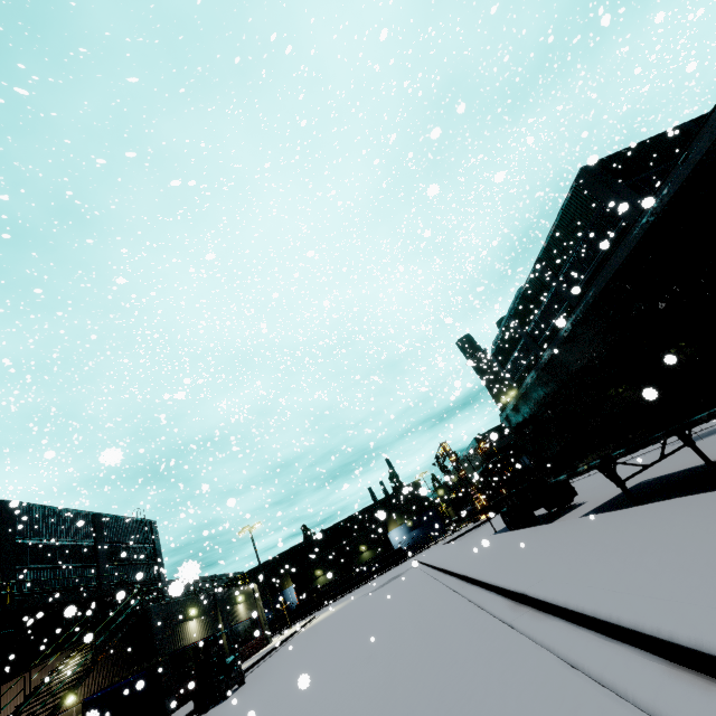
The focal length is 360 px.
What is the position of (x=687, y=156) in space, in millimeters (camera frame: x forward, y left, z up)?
(4445, -4091, 2507)

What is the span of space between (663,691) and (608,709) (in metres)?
0.48

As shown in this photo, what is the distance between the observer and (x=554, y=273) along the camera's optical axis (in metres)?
28.8

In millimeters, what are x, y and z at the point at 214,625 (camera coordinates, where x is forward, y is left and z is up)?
(24766, 9945, -18536)

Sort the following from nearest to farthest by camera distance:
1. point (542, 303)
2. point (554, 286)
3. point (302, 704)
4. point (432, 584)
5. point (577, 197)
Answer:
1. point (302, 704)
2. point (432, 584)
3. point (577, 197)
4. point (554, 286)
5. point (542, 303)

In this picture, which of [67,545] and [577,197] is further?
[67,545]

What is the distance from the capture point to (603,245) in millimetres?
6715

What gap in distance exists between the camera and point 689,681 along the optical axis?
2.23 metres

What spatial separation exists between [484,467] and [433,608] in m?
56.3

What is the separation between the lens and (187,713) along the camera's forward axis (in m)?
14.0

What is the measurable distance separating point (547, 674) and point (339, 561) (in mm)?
62622

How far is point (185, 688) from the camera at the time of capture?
1947 centimetres

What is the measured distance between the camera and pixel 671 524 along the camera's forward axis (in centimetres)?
452

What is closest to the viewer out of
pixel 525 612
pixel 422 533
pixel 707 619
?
pixel 707 619

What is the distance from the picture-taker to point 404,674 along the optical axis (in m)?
5.61

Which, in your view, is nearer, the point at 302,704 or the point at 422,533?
the point at 302,704

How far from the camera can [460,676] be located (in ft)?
14.4

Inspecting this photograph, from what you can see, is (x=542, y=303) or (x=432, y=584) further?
(x=542, y=303)

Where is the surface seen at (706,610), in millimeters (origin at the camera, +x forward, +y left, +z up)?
(2396, -2333, -1689)

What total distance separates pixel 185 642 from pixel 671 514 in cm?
2625

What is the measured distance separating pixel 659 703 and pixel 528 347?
125 ft

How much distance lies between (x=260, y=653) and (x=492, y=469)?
144ft

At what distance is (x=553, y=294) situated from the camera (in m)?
30.2
